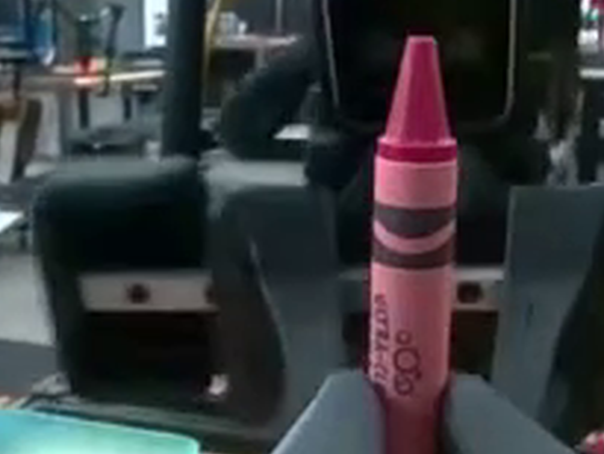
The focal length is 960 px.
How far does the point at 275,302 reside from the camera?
19.3cm

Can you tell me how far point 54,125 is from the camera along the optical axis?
5281 millimetres

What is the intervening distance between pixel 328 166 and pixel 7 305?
3755mm

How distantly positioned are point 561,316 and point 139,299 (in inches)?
3.98

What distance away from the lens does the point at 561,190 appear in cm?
19.6

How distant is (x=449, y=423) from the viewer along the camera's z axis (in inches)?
3.65

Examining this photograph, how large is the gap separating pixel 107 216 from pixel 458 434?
0.147 m

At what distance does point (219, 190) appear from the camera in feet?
0.704

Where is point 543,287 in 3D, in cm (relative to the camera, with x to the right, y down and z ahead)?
(4.8, 1.2, 18.7)

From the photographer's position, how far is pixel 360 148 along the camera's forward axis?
232 mm

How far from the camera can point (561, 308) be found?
7.17 inches

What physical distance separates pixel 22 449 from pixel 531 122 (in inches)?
20.99

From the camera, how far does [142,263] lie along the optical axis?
22.7 centimetres

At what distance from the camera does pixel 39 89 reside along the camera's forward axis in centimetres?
469.5

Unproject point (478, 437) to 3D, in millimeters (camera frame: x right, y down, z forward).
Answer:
(16, 20, 88)

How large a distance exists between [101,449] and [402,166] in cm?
57.7

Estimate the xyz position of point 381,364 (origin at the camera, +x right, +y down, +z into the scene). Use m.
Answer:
(0.008, 0.015, 0.101)
